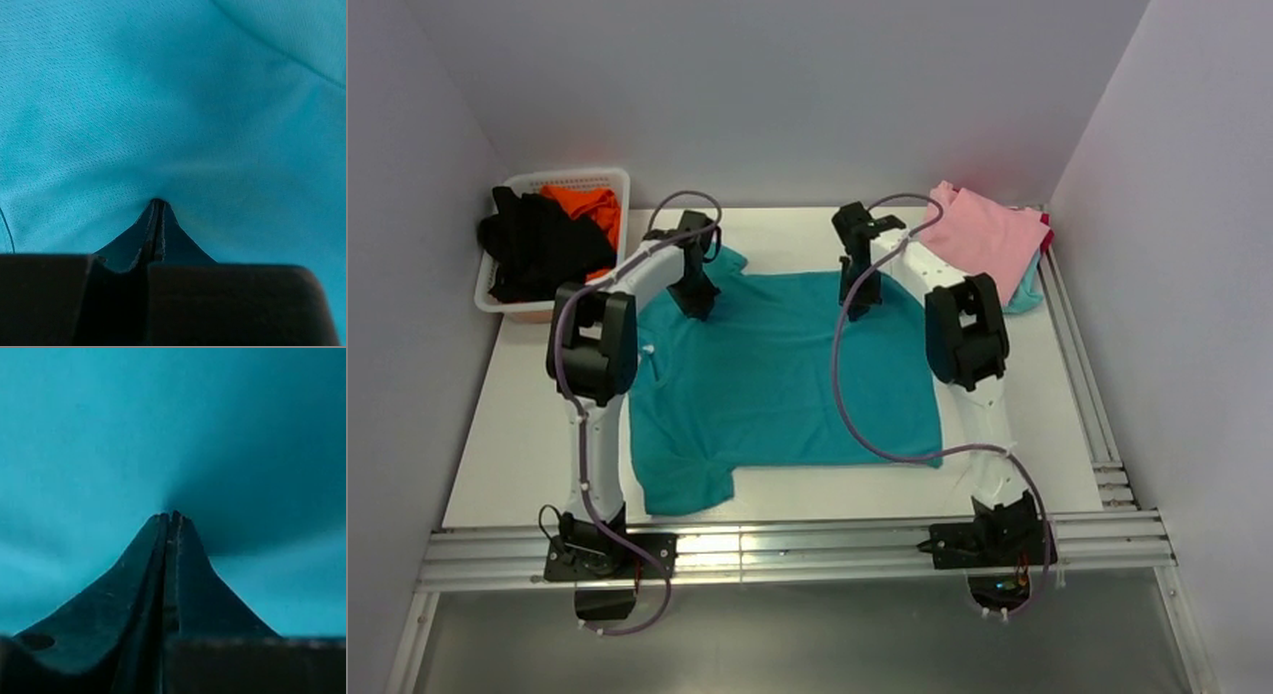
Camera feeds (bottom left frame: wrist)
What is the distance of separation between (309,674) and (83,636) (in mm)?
49

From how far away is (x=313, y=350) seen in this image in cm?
12.2

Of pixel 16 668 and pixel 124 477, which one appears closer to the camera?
pixel 16 668

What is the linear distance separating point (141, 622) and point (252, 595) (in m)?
0.091

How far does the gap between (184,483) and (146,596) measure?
60 mm

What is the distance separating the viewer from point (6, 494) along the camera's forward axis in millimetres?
162

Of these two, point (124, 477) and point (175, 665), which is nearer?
point (175, 665)

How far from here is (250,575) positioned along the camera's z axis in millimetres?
168

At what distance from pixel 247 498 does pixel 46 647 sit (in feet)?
0.285

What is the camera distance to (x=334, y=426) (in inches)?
5.28

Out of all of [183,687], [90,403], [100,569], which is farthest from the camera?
[100,569]

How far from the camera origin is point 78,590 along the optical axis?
0.185 m

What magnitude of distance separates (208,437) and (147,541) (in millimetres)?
32

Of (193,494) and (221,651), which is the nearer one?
(221,651)

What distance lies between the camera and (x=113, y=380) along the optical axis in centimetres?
13.3

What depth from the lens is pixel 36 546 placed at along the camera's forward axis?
175mm

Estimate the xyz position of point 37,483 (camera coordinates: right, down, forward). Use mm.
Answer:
(-35, -10, 158)

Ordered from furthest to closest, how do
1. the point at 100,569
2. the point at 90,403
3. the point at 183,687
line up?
1. the point at 100,569
2. the point at 90,403
3. the point at 183,687

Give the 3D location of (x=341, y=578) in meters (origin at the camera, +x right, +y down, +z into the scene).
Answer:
(0.047, 0.016, 0.167)

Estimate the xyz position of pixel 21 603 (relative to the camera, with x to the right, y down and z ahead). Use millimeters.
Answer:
(-47, 25, 195)

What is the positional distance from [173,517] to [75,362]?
1.66 inches

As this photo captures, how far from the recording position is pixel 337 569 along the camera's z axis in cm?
16.4

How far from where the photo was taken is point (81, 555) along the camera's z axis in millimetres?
175
